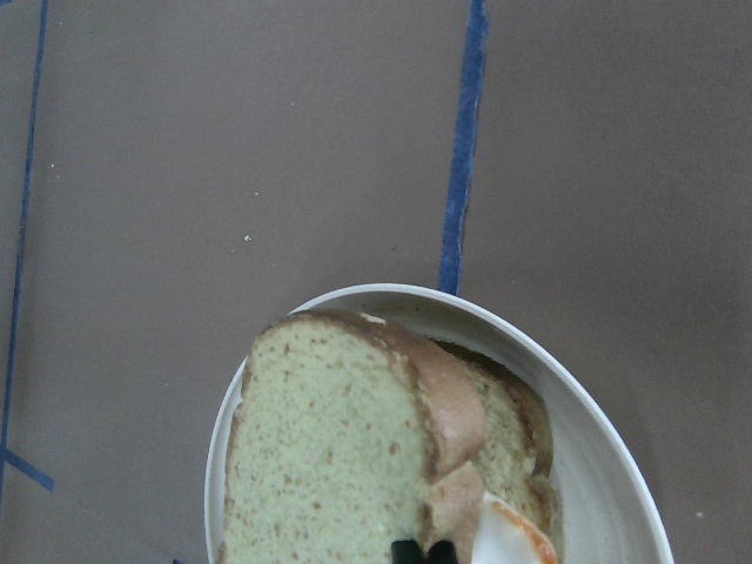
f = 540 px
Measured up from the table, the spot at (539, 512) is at 0.021 metres.
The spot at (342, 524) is 0.076 metres above the table.
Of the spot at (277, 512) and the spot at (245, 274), the spot at (277, 512) is higher.
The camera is 0.201 metres above the table.
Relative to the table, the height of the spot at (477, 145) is 0.000 metres.
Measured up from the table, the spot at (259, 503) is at 0.072 metres.
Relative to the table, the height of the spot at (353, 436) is 0.076 metres.
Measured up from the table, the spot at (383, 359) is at 0.076 metres.
